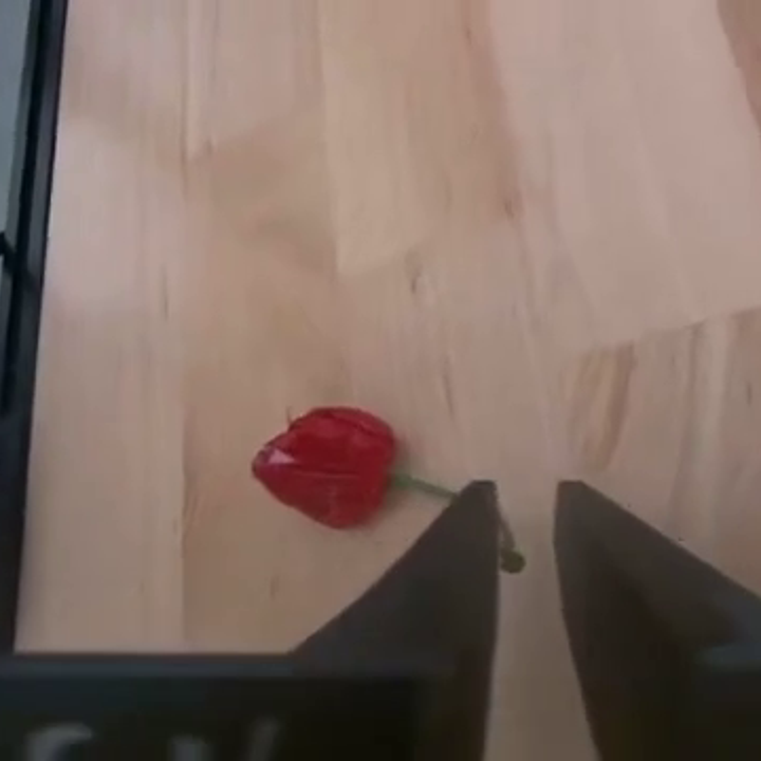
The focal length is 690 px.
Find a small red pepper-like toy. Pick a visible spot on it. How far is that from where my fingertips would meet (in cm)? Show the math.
Where the fingertips would meet: at (537, 502), depth ≈ 10.9 cm
Small red pepper-like toy: at (326, 466), depth ≈ 12.3 cm
Ahead = object depth − fingertip depth = 12.3 − 10.9 = 1.4 cm
Right of the fingertips ≈ -3.6 cm
Down from the fingertips ≈ -0.4 cm
Straight-line distance = √(ahead² + right² + down²) = √(1.4² + (-3.6)² + (-0.4)²) = 3.9 cm
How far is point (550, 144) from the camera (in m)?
0.14
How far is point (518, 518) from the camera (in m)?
0.12
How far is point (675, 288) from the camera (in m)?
0.12
